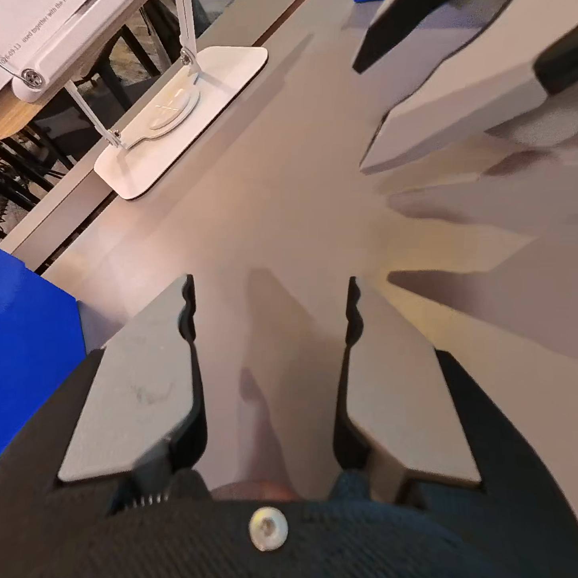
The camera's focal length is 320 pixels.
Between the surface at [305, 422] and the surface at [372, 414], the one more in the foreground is the surface at [372, 414].
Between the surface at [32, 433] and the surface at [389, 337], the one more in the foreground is the surface at [32, 433].
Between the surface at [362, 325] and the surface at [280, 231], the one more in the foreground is the surface at [362, 325].
